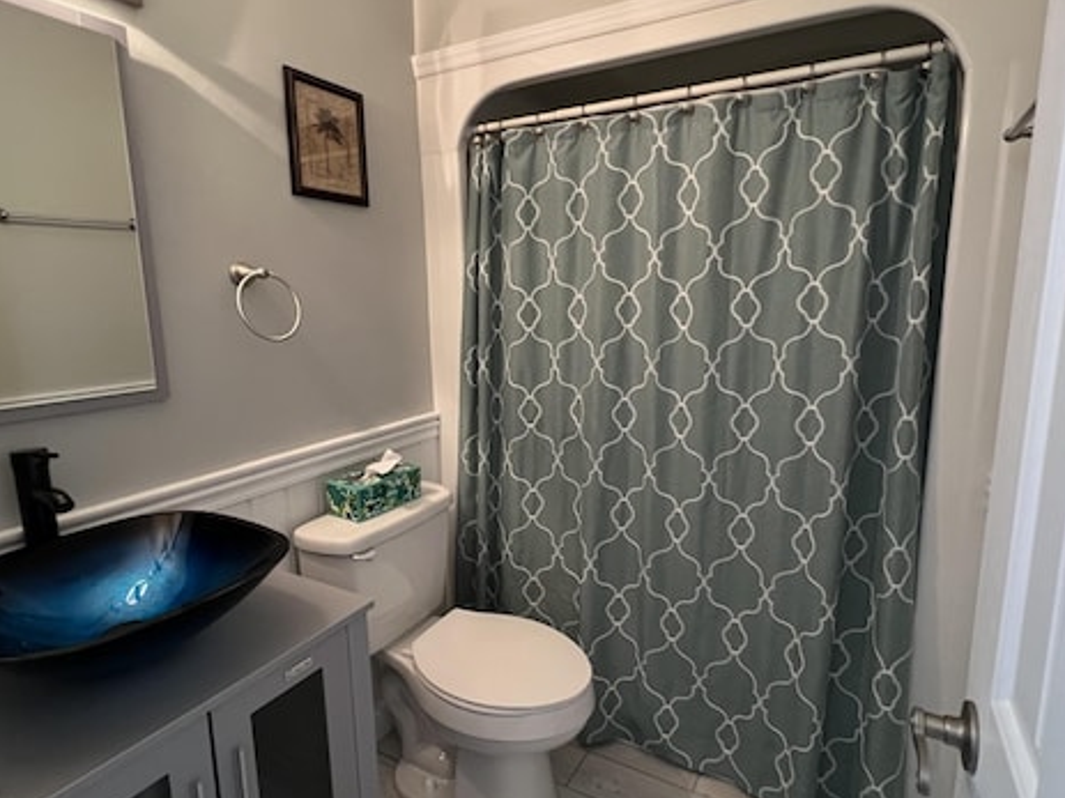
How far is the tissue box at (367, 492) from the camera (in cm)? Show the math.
Opposite edges: (325, 501), (421, 485)
Actual size ≈ 25.6 cm
Size in pixels = sqrt((421 - 325)^2 + (501 - 485)^2) = 97 px
Focal length ≈ 610 px
Distance from the camera = focal length * actual size / size in pixels = 610 * 25.6 / 97 = 161.0 cm
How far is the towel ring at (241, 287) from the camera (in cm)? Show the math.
Opposite edges: (265, 267), (265, 341)
Actual size ≈ 17.0 cm
Size in pixels = 341 - 267 = 74 px
Distance from the camera = focal length * actual size / size in pixels = 610 * 17.0 / 74 = 140.1 cm
